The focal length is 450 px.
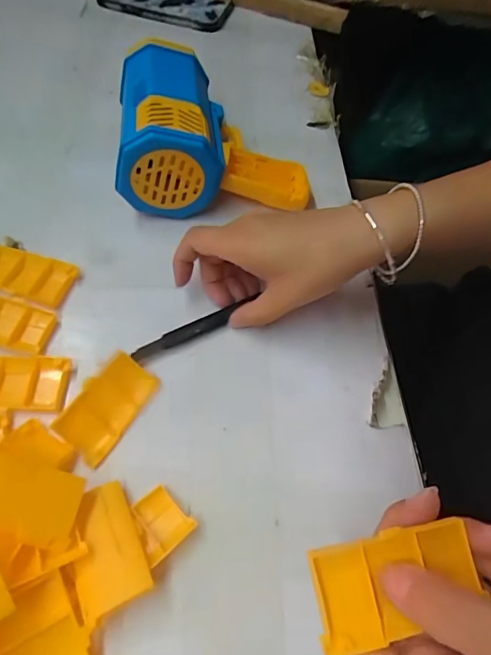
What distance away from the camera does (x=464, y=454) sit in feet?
1.20

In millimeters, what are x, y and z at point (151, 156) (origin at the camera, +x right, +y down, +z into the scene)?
(-68, -123, 321)

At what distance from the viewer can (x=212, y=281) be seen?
0.33 meters

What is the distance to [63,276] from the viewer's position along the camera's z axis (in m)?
0.33

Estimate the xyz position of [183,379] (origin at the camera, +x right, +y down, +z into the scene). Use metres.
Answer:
(-0.042, 0.035, 0.308)

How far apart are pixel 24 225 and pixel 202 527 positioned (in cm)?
27.5

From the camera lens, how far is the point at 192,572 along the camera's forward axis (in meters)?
0.25

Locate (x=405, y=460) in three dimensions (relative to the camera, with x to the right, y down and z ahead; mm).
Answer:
(102, 85, 291)

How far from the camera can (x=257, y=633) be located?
236 millimetres

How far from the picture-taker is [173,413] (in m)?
0.30

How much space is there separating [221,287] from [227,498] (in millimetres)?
145

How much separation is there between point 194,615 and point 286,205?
0.30m

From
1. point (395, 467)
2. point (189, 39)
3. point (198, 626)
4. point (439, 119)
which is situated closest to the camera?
point (198, 626)

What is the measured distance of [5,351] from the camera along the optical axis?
0.30 m

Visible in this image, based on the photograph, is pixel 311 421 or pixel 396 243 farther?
pixel 311 421

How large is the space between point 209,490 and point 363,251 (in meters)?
0.17

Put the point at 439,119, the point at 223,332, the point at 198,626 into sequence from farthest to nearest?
the point at 439,119, the point at 223,332, the point at 198,626

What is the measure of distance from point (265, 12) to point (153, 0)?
15.5 centimetres

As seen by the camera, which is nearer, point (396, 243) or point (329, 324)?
point (396, 243)

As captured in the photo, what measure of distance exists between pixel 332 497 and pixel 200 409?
0.10 meters

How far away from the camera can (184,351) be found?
31.5 centimetres

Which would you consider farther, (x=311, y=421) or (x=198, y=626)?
(x=311, y=421)

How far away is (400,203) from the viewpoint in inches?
11.21
